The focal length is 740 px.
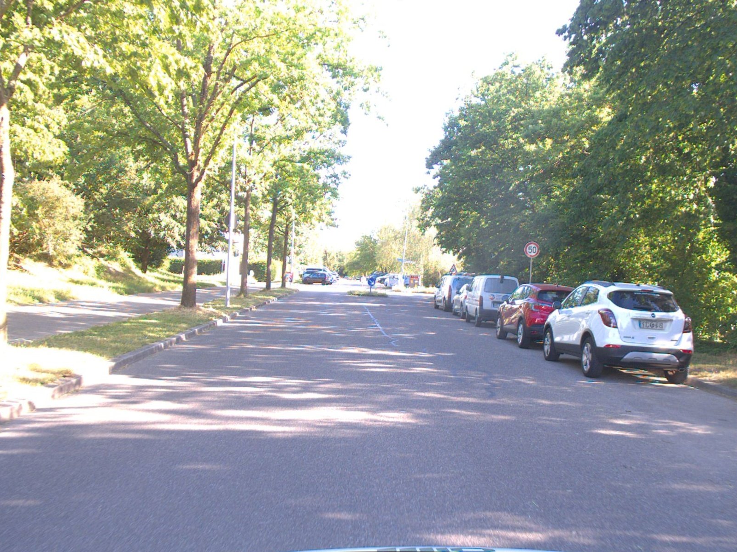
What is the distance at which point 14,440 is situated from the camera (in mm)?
6863

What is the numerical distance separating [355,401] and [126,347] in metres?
5.84

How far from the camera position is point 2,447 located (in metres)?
6.56

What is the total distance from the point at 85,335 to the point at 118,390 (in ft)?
19.2

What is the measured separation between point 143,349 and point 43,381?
14.2ft

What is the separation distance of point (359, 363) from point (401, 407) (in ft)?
13.6

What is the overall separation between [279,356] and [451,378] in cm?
379

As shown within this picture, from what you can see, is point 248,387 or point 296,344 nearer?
point 248,387

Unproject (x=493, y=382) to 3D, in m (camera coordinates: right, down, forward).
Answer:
(1.89, 1.53, 11.19)

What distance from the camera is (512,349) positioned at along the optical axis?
17089mm

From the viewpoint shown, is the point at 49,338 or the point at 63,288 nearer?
the point at 49,338

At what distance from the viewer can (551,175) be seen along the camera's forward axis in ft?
94.2

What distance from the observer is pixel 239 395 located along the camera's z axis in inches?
370

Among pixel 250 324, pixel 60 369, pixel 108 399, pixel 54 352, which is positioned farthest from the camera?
pixel 250 324

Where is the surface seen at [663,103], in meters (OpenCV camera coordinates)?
(5.33, -2.98, 13.21)

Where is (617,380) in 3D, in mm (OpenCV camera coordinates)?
(4241, 1693, 12525)

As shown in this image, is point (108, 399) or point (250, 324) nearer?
point (108, 399)

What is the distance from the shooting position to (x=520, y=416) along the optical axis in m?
8.36

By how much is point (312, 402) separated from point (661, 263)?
13128mm

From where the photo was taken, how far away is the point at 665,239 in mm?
18119

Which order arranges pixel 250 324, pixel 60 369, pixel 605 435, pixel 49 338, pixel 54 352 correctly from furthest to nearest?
pixel 250 324
pixel 49 338
pixel 54 352
pixel 60 369
pixel 605 435

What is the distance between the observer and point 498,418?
813 cm

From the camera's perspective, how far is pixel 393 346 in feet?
53.6
